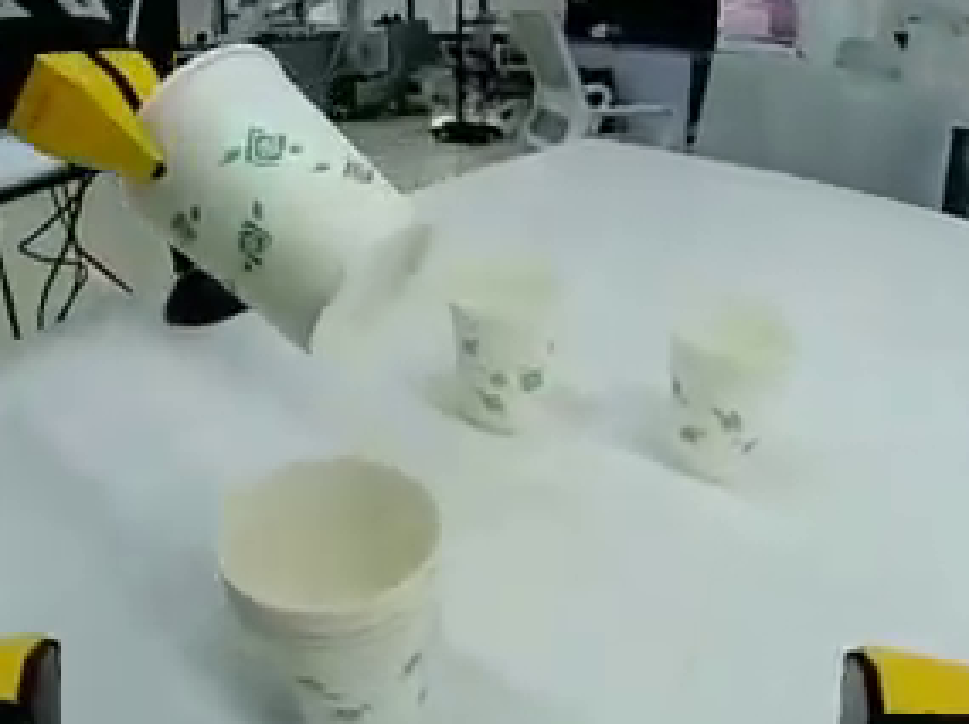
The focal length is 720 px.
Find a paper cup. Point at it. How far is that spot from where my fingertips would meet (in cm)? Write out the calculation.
Where the fingertips would meet: at (505, 597), depth: about 12.8 cm
Paper cup: at (263, 198), depth: about 19.3 cm
Forward = object depth - fingertip depth = 19.3 - 12.8 = 6.5 cm
Right of the fingertips: about -6.2 cm
Down from the fingertips: about -8.5 cm
Total distance = sqrt(forward^2 + right^2 + down^2) = sqrt(6.5^2 + (-6.2)^2 + (-8.5)^2) = 12.4 cm
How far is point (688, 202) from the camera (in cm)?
92.0
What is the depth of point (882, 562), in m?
0.314
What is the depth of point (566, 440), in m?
0.437
